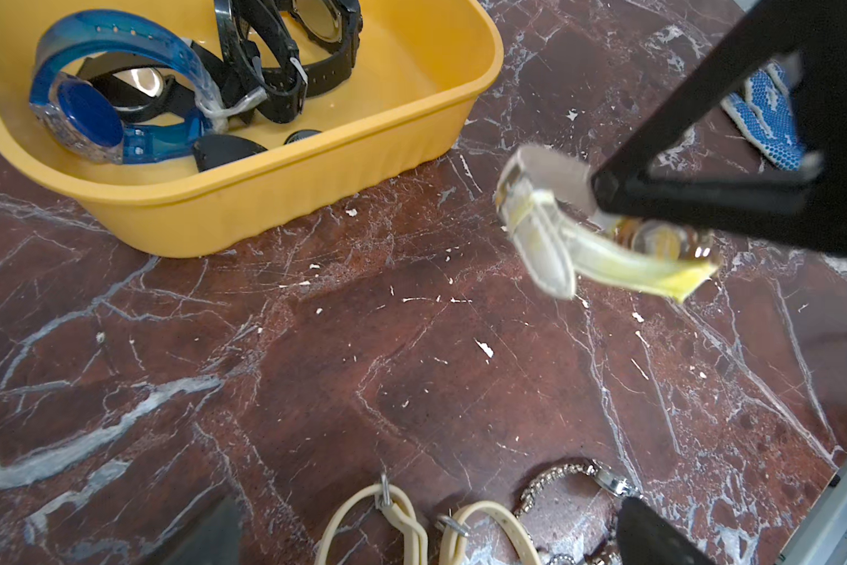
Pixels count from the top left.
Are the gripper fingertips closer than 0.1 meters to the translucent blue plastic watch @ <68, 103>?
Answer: no
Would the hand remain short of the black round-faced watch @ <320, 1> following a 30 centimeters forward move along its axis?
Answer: no
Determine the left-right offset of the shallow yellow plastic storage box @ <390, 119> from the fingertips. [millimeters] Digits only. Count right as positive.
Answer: -19
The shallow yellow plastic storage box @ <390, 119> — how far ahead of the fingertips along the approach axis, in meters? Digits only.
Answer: 0.135
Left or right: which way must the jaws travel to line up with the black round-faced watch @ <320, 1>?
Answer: left
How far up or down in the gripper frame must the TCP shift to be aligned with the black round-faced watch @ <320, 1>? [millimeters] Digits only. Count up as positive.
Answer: 144
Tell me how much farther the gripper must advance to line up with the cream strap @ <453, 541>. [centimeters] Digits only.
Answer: 4.1
